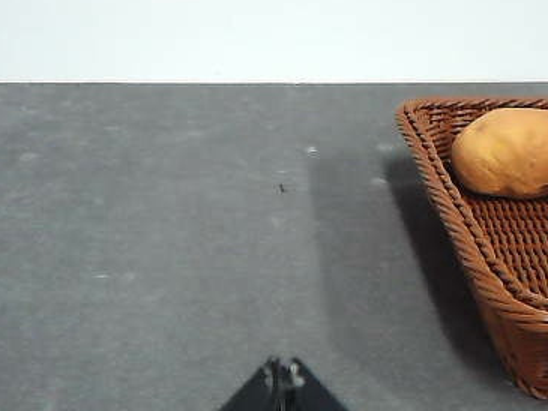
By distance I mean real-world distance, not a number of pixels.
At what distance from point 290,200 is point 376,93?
0.280 metres

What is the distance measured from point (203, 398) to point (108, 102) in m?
0.453

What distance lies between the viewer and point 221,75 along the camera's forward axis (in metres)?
0.760

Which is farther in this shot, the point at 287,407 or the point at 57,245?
the point at 57,245

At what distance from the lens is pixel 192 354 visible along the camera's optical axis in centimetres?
34.3

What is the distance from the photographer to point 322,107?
697mm

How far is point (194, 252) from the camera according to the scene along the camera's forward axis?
0.435m

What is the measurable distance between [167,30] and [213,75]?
6.7cm

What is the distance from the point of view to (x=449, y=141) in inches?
20.04

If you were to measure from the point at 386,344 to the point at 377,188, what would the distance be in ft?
0.632

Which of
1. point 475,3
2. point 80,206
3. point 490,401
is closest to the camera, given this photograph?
point 490,401

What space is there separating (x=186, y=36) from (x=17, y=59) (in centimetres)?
18.2

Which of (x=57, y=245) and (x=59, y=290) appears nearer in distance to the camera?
(x=59, y=290)

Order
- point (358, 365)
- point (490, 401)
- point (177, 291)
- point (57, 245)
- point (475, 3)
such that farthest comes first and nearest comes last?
point (475, 3)
point (57, 245)
point (177, 291)
point (358, 365)
point (490, 401)

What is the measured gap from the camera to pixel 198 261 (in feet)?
1.390

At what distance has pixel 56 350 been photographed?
0.345 m

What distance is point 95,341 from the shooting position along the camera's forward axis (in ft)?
1.155

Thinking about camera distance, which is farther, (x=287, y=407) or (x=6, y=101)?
(x=6, y=101)

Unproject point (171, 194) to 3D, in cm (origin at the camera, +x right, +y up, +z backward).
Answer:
(-7.6, 0.8, -51.0)

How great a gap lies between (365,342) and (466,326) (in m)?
0.058

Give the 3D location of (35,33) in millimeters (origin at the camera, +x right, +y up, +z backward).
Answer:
(-249, 179, -731)

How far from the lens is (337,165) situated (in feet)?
1.846

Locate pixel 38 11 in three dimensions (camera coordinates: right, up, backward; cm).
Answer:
(-24.2, 20.0, -72.2)
